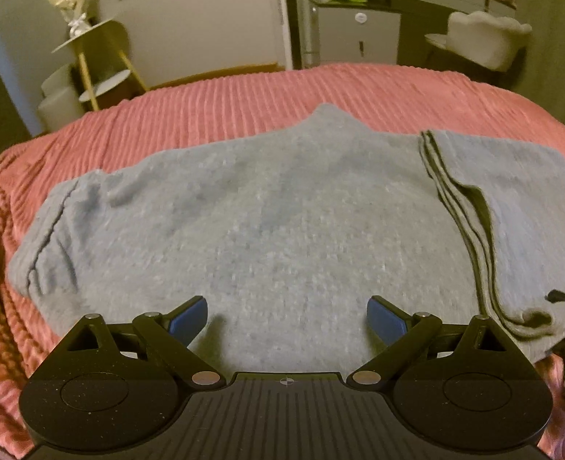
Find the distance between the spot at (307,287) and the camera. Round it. 0.19 meters, roughly.
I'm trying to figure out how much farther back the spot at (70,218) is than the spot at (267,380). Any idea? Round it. Estimated 0.15 meters.
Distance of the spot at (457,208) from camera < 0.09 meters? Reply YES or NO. NO
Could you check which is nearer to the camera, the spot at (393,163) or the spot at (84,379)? The spot at (84,379) is the nearer one.
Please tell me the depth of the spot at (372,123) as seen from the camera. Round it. Estimated at 0.31 meters.
